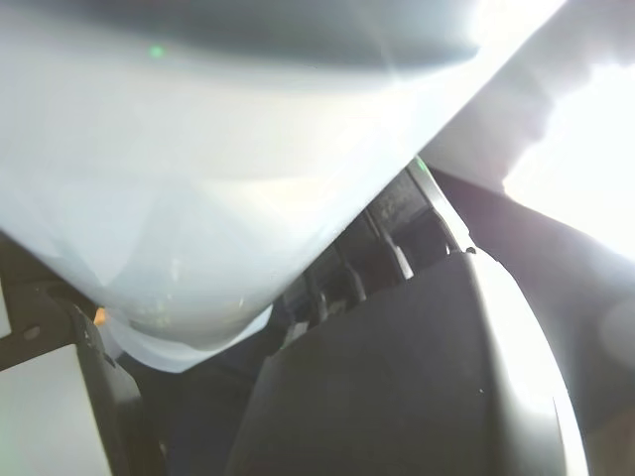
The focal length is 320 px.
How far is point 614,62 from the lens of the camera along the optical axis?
0.29 meters

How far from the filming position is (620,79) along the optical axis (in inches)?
11.99
